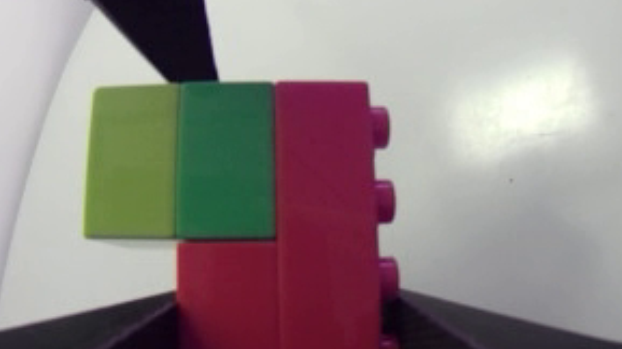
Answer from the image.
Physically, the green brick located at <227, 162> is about 27 millimetres in length.
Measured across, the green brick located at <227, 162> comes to 16 millimetres.
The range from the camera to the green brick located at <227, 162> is 85 millimetres.
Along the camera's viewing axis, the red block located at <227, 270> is 81 millimetres out.
